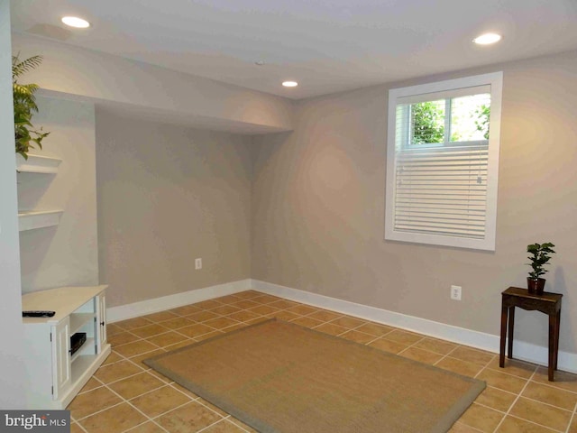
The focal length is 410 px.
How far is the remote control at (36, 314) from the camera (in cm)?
250.8
